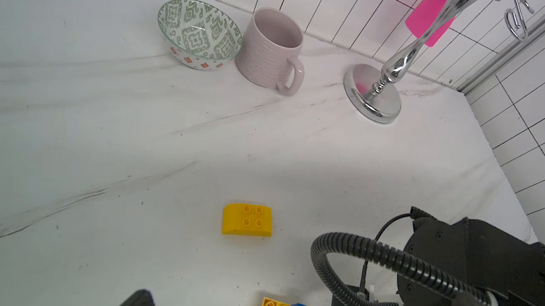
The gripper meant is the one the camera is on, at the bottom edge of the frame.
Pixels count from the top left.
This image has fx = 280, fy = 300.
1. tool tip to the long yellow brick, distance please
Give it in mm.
~254 mm
